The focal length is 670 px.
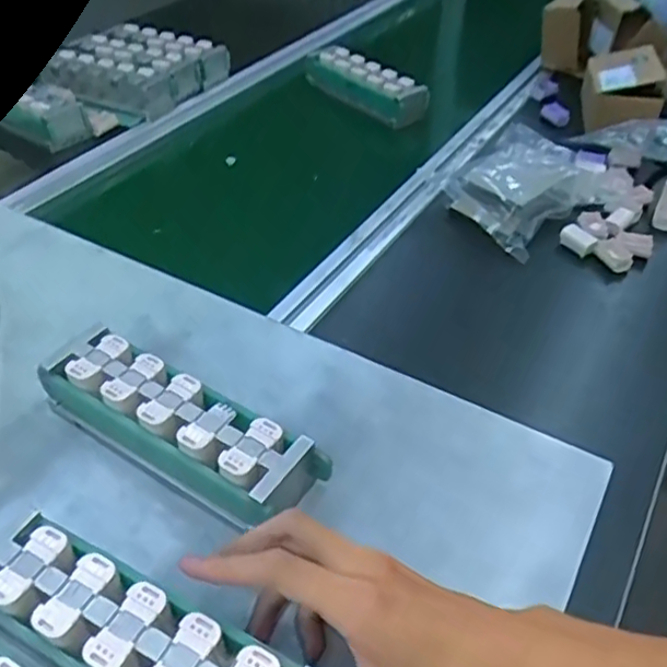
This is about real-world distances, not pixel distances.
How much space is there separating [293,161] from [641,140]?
408mm

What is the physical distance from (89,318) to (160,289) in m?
0.064

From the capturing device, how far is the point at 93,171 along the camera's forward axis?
34.31 inches

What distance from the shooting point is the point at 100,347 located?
0.467 metres

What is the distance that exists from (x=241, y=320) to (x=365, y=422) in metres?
0.145

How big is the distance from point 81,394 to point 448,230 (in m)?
0.413

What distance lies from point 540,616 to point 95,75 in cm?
86.2

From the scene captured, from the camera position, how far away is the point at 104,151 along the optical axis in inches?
34.09

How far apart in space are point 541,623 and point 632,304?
1.340ft

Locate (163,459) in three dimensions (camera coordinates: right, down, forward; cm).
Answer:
(-10.6, 7.9, 42.0)

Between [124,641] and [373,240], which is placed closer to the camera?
[124,641]

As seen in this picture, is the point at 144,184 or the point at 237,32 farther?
the point at 237,32

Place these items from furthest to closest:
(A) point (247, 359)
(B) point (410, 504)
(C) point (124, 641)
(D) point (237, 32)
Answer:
(D) point (237, 32) > (A) point (247, 359) > (B) point (410, 504) > (C) point (124, 641)

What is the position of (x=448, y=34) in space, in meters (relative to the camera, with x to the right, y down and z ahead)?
(0.294, -0.761, 1.714)

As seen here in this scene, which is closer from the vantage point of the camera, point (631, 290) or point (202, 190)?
point (631, 290)

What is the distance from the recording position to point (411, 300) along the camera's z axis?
69.6 cm

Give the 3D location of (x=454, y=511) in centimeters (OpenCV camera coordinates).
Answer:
(7.7, 11.4, 43.1)

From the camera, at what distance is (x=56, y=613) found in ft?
1.080

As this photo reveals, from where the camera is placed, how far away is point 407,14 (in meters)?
1.368

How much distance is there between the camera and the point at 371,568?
1.080 feet

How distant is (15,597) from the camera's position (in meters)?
0.336

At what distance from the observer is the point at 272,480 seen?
39.3cm

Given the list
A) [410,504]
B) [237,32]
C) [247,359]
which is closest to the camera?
[410,504]
